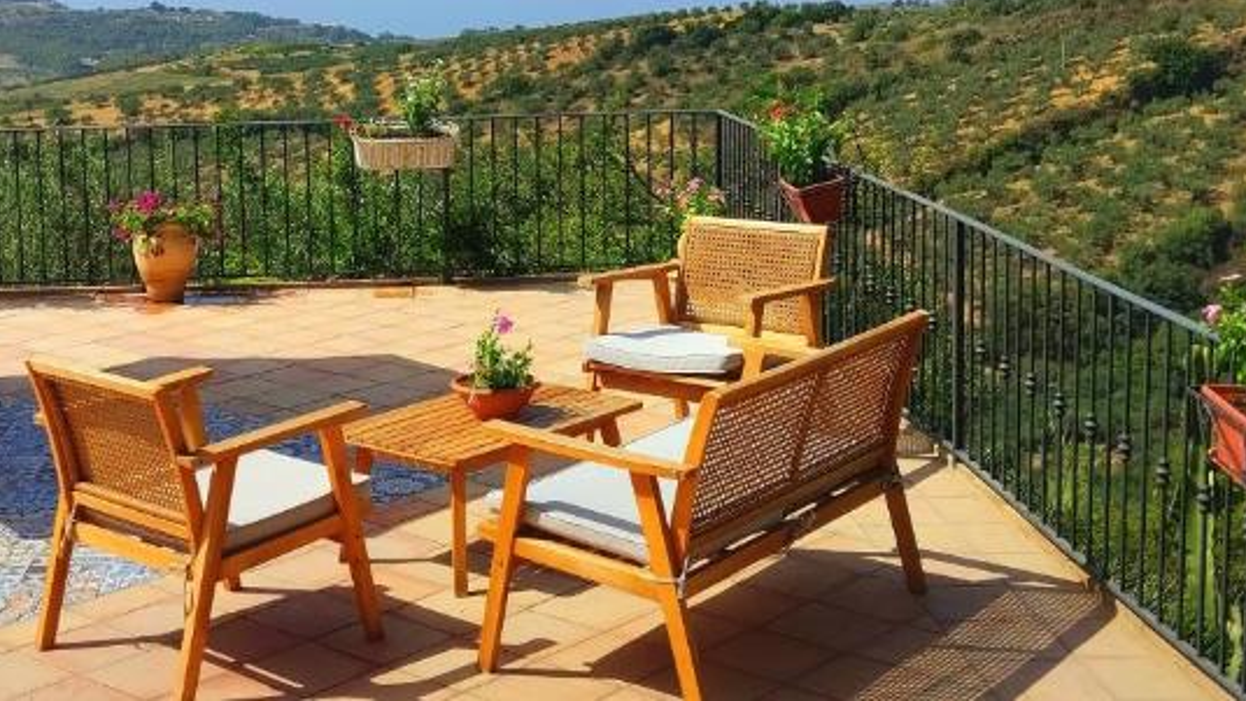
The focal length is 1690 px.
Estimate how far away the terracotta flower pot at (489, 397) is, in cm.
434.0
